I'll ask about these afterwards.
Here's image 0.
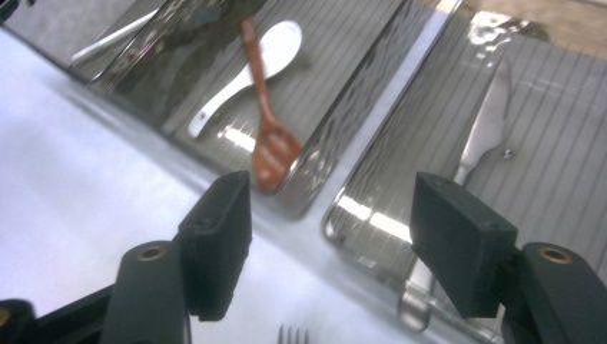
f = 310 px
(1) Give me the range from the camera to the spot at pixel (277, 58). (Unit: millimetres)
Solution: 278 millimeters
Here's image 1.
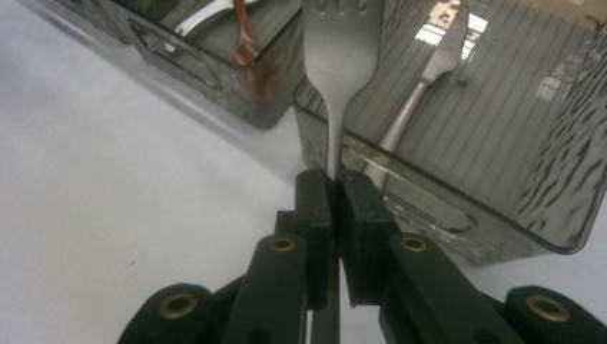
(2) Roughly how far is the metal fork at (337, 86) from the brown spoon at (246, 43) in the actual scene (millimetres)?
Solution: 184 millimeters
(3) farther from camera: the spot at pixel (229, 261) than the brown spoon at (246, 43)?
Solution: no
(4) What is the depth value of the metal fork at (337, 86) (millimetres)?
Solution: 101 millimeters
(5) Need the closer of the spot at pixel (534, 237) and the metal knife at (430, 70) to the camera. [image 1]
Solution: the spot at pixel (534, 237)
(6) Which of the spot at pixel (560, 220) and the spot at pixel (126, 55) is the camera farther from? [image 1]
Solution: the spot at pixel (126, 55)
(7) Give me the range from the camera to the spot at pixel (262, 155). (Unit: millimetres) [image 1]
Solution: 243 millimeters
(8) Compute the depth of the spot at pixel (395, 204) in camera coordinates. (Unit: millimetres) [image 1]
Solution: 199 millimeters
